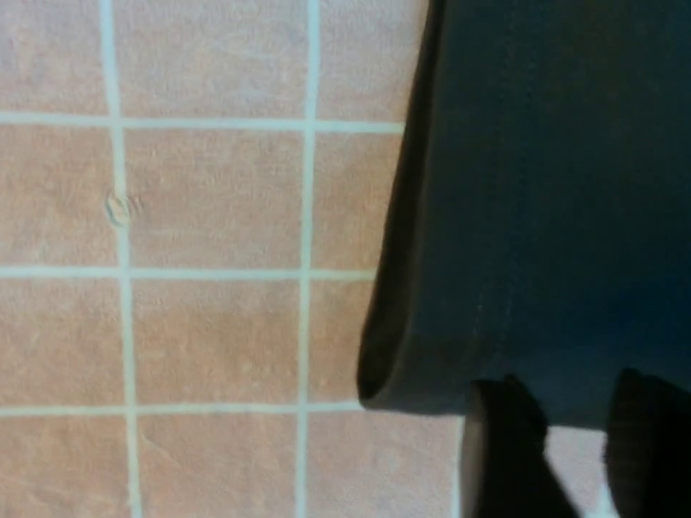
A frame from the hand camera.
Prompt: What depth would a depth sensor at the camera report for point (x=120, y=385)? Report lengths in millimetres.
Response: 177

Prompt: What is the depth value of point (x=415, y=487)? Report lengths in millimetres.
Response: 197

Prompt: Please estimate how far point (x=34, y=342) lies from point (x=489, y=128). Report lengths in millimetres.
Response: 127

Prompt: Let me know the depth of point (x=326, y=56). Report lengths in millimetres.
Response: 162

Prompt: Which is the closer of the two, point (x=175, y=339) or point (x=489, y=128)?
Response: point (x=489, y=128)

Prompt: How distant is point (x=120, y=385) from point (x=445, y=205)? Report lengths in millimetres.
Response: 100

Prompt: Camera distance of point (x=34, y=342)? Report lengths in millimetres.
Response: 169

